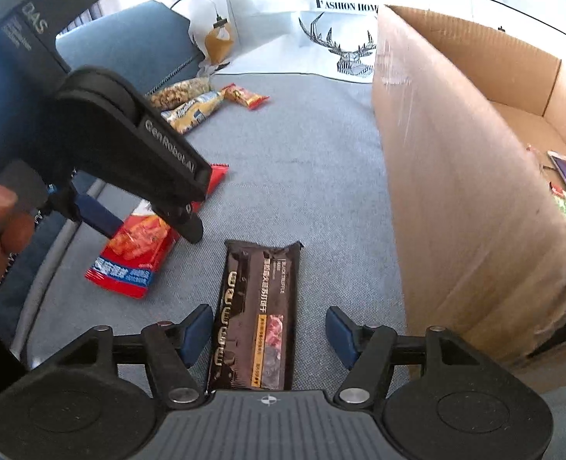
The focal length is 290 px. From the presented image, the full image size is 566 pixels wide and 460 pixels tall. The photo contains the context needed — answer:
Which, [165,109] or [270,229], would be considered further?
[165,109]

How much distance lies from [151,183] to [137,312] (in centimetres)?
9.7

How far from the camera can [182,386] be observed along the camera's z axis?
58 mm

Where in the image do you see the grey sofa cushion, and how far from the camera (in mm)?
(311, 169), 254 mm

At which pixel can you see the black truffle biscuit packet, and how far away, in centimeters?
[256, 316], 14.9 centimeters

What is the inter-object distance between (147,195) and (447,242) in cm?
14.7

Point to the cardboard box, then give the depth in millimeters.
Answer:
(446,169), 111 millimeters

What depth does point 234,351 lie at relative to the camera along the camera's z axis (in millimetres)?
140

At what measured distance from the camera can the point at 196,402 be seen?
5.3 cm

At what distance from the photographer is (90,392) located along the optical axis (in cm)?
4.7

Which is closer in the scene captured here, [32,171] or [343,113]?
[32,171]

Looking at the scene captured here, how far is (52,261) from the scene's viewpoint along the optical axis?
20.4 centimetres

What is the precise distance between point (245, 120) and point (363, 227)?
7.56 inches

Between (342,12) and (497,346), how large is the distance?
1.905ft

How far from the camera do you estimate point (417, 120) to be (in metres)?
0.148

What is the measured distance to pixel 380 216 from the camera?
217mm

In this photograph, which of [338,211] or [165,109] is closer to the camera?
[338,211]

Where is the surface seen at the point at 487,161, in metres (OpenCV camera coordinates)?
(0.066, -0.023, 0.074)

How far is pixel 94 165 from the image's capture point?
0.369 ft

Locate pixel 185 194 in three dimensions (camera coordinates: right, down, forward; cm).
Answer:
(-5.0, -1.9, 14.3)
